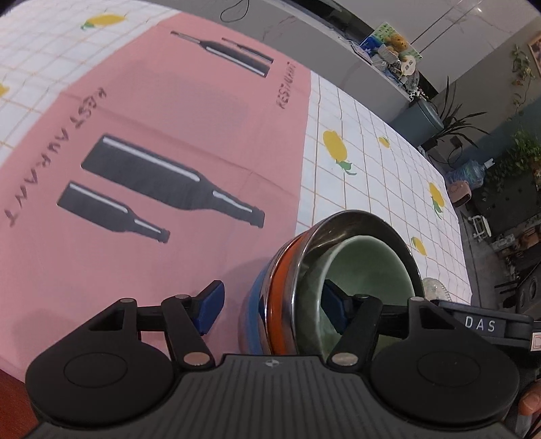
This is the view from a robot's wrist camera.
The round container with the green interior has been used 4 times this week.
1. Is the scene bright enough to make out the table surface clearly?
Yes, the table is well lit and its patterns are easy to see.
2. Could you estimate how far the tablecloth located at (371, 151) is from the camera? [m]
0.419 meters
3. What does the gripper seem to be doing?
It seems to be reaching for or taking hold of the round container in front of it.
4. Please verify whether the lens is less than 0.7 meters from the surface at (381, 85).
no
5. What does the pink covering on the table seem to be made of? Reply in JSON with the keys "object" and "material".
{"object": "pink table covering", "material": "fabric"}
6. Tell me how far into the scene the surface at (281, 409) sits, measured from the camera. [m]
0.043 meters
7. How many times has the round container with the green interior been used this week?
It has been used 4 times this week.
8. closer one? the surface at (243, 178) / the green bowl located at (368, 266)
the green bowl located at (368, 266)
